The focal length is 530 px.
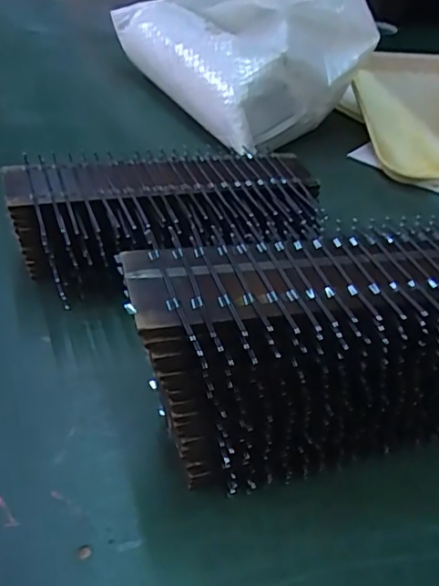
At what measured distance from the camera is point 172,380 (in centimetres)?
26.3

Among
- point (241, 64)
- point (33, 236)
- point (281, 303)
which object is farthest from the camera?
point (241, 64)

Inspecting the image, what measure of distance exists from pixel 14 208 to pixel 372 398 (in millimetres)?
301

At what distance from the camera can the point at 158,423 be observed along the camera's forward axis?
35.3 centimetres

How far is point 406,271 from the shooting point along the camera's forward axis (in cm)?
30.8

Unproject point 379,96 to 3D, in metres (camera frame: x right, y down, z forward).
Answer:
(0.247, -0.299, 0.849)

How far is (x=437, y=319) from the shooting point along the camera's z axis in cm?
27.7

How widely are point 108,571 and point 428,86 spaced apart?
839mm

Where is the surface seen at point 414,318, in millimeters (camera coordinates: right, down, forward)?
(103, 14, 275)

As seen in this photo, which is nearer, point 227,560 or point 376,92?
point 227,560

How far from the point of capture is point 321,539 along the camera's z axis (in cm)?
29.5

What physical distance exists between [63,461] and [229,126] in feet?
1.521

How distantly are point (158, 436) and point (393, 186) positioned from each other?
494 millimetres

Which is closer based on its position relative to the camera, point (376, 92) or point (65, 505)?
point (65, 505)

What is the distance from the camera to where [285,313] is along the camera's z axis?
0.264 meters

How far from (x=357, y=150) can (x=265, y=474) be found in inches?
21.37

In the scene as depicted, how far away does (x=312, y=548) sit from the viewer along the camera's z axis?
29.1 cm

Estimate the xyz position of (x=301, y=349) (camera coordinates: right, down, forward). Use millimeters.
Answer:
(41, 29, 261)

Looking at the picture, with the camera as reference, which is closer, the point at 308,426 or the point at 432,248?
the point at 308,426

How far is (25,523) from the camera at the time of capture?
28.8cm

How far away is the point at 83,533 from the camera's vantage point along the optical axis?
0.287m

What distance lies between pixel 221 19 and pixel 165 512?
700mm

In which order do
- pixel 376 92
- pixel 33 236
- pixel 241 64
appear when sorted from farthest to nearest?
pixel 376 92
pixel 241 64
pixel 33 236
